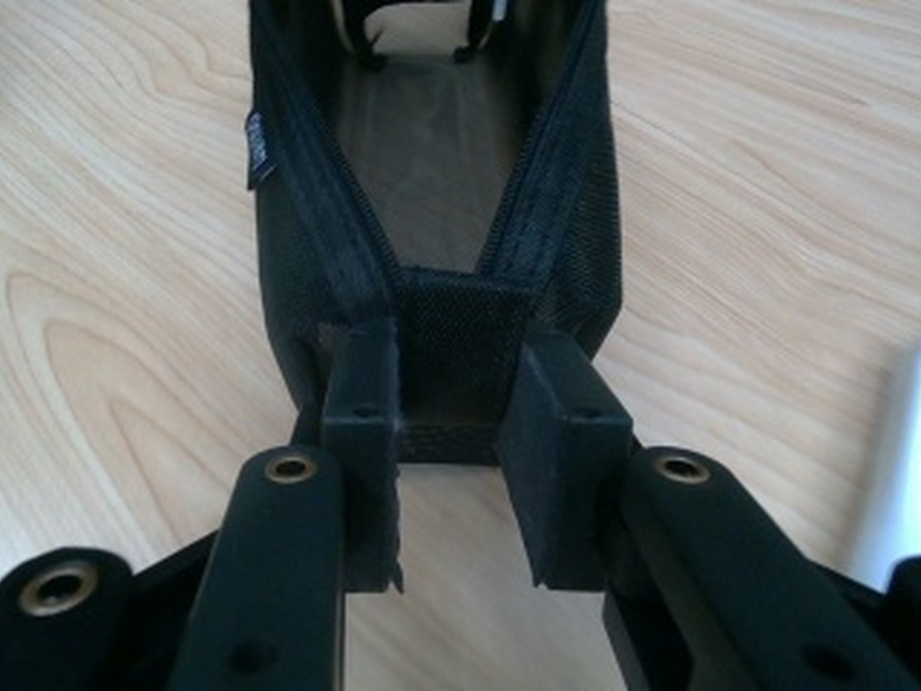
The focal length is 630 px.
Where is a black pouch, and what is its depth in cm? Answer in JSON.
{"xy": [433, 168], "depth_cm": 22.8}
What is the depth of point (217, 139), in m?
0.243
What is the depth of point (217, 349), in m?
0.183
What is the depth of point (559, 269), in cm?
10.3
